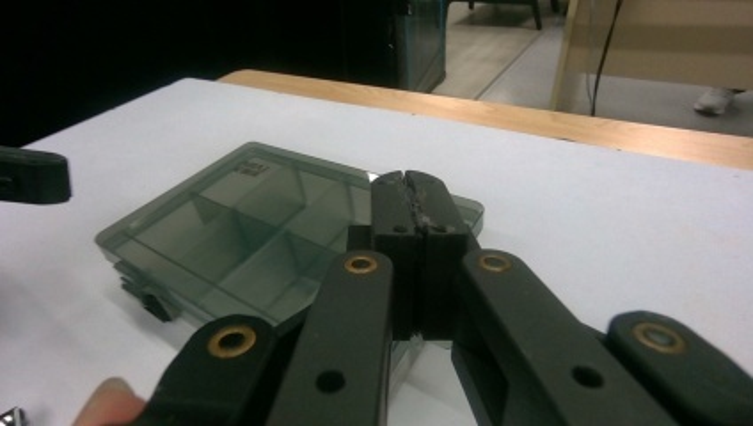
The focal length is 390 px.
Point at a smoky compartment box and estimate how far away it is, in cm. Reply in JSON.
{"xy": [222, 251], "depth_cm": 25.5}
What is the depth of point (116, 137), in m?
0.457
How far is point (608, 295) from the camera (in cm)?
22.2
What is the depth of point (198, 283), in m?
0.198
